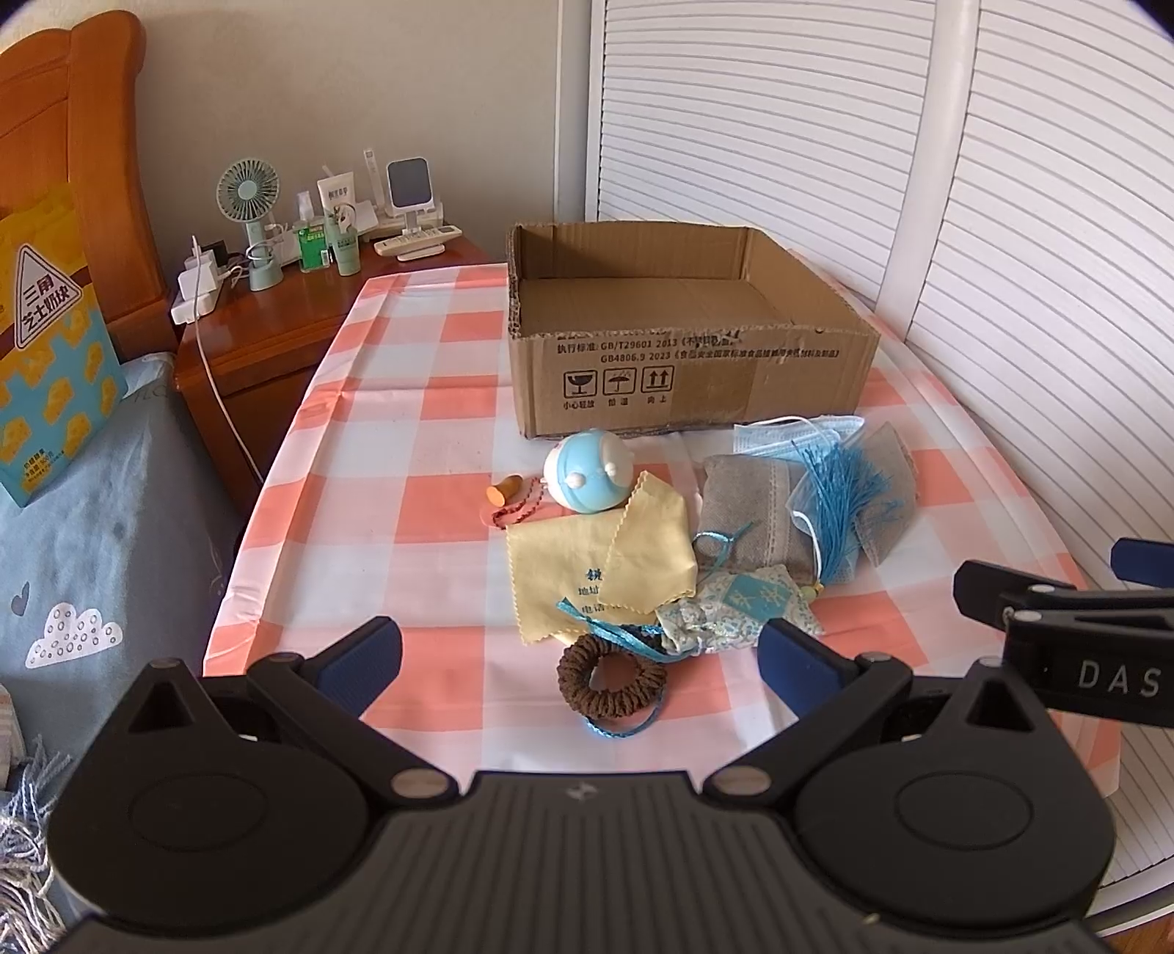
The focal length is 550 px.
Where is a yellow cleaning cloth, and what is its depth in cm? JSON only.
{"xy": [602, 561], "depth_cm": 29.1}
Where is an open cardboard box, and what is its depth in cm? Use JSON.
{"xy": [682, 352], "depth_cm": 32.2}
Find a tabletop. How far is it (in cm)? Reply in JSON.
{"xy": [434, 505], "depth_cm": 32.1}
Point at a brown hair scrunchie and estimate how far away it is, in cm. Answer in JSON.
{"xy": [613, 678], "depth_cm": 24.2}
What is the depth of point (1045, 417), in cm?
39.2
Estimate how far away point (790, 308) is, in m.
0.458
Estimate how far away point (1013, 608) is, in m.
0.114
